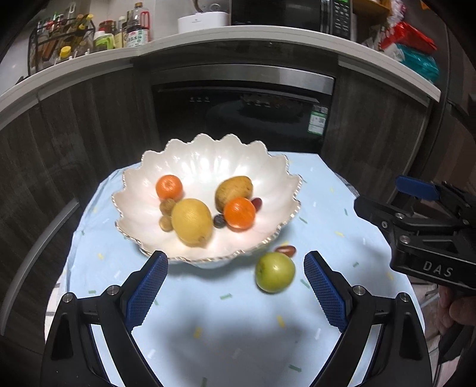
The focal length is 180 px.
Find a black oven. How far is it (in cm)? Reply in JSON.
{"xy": [278, 106], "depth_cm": 45.1}
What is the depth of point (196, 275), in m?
0.219
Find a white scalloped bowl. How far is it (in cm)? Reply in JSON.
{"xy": [202, 163], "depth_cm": 36.1}
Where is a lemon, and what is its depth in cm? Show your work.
Location: (192, 222)
Edge pixels: (190, 198), (193, 246)
Apparent span = √((193 − 190)² + (246 − 198)²) = 48 px
Physical span ≈ 6.1 cm
Distance from the camera = focal length × physical span / apparent span = 180 × 6.1 / 48 = 22.9 cm
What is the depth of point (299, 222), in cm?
28.6
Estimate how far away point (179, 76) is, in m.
0.464
